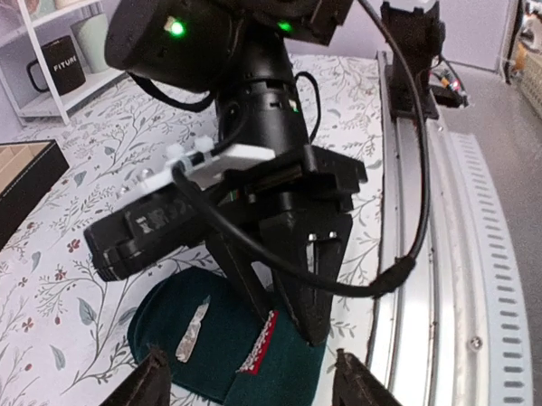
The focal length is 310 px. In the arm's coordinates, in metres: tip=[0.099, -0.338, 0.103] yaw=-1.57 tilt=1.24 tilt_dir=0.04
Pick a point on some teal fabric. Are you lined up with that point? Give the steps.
Teal fabric: pixel (273, 398)
Spot straight below the gripper: (262, 400)
Offset right in the picture ≈ 0.006 m
Offset up in the picture ≈ 0.001 m
Picture right, in the arm's axes = (cos(yaw), sin(yaw)) = (cos(-1.57), sin(-1.57)) = (0.001, -1.000)
Picture up, in the arm's axes = (-sin(yaw), cos(yaw)) = (1.000, 0.001)
Move = offset right × picture right + offset up × picture up = 0.006 × (0.001, -1.000) + 0.001 × (1.000, 0.001) = (0.001, -0.006) m
New position = tip + move = (0.099, -0.338) + (0.001, -0.006) = (0.100, -0.344) m
Length of the move = √(0.001² + (-0.006)²) = 0.006 m
Lined up (within 0.02 m)? 0.006 < 0.02, so yes
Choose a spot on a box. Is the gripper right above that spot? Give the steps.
Box: pixel (15, 189)
Spot straight below the gripper: (262, 400)
Offset right in the picture ≈ -0.288 m
Offset up in the picture ≈ 0.198 m
Picture right, in the arm's axes = (cos(yaw), sin(yaw)) = (cos(-1.57), sin(-1.57)) = (0.001, -1.000)
Picture up, in the arm's axes = (-sin(yaw), cos(yaw)) = (1.000, 0.001)
Move = offset right × picture right + offset up × picture up = -0.288 × (0.001, -1.000) + 0.198 × (1.000, 0.001) = (0.198, 0.288) m
New position = tip + move = (0.099, -0.338) + (0.198, 0.288) = (0.297, -0.050) m
Length of the move = √(0.198² + 0.288²) = 0.349 m
Lined up (within 0.02 m)? 0.349 ≥ 0.02, so no
